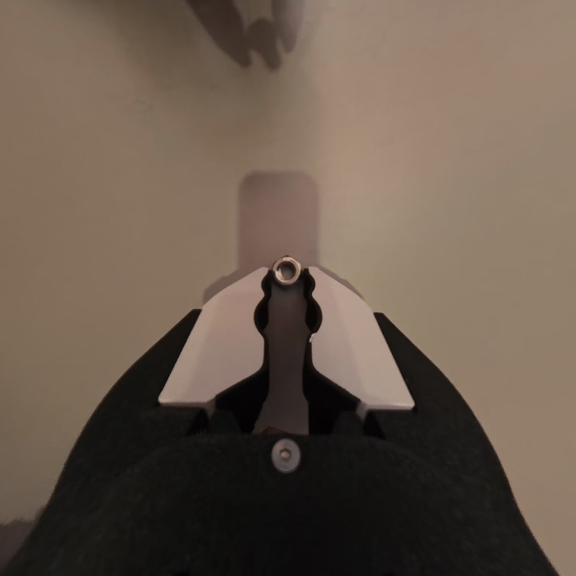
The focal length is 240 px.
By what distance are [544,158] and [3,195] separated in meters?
0.328

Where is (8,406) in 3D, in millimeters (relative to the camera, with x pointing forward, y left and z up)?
(160, 184, -78)

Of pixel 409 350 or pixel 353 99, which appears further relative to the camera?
pixel 353 99

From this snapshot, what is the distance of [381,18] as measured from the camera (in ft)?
0.454

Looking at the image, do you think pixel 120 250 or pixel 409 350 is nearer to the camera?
pixel 409 350

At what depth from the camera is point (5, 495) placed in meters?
0.162

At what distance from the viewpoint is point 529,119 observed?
0.137 metres

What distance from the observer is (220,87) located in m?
0.145

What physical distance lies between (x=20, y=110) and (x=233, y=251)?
159 mm

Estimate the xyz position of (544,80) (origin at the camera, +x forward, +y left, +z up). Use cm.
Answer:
(13.6, -14.4, 11.6)

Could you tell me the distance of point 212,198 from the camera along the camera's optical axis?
5.84 inches

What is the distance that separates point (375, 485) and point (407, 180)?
150 mm

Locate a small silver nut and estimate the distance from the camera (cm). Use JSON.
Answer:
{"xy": [286, 273], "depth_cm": 14.5}

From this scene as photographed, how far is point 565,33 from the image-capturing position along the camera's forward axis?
5.27 inches

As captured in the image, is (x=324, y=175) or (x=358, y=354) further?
(x=324, y=175)

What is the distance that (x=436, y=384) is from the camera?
68 millimetres

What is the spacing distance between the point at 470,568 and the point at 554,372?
0.167 meters

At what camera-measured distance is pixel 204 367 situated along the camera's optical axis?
2.82 inches
